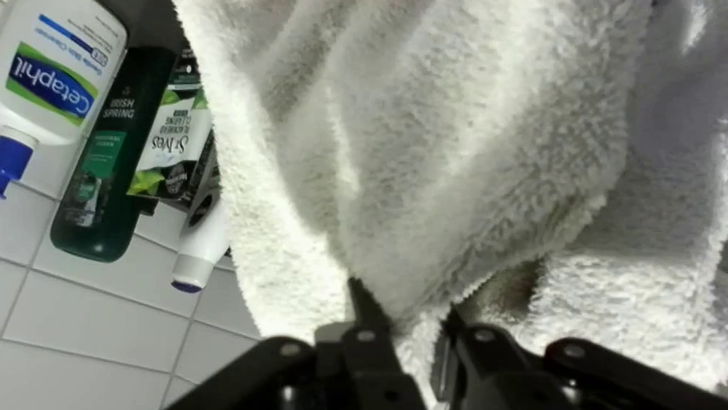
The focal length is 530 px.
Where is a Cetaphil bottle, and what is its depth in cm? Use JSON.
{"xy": [51, 76], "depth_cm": 47.2}
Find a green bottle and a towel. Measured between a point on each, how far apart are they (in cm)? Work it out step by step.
Green bottle: at (113, 157), depth ≈ 51.8 cm
Towel: at (452, 128), depth ≈ 14.6 cm
Difference across the image ≈ 23.1 cm
Depth difference = 51.8 − 14.6 = 37.2 cm
Straight-line distance = √(difference across the image² + depth difference²) = √(23.1² + 37.2²) = 43.8 cm
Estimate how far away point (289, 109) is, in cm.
17.9
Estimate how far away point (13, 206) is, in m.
0.516
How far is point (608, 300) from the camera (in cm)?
14.0
